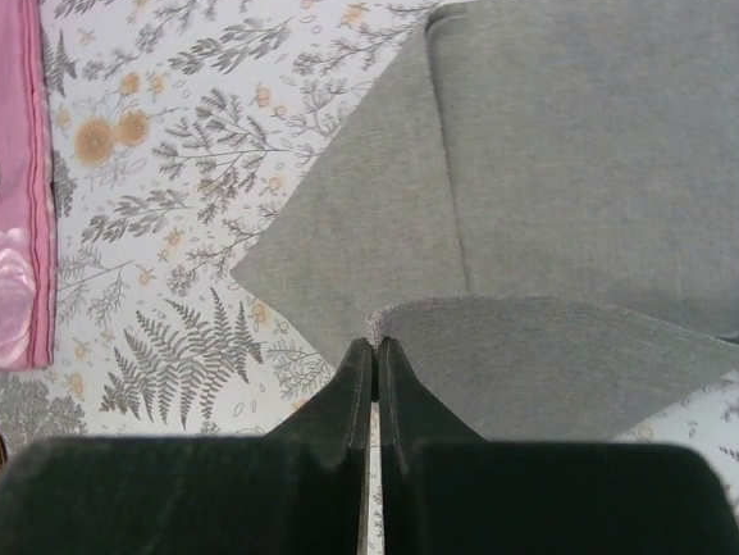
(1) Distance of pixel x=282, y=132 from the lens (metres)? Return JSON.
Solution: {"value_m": 0.375}
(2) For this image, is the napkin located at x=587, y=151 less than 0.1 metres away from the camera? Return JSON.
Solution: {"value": false}
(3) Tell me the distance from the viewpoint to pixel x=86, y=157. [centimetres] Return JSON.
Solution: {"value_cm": 43.1}
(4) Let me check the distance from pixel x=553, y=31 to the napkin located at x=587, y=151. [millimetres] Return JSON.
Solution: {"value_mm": 81}
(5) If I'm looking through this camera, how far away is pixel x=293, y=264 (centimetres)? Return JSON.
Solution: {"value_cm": 33.7}
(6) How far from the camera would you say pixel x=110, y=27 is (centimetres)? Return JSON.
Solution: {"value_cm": 43.0}
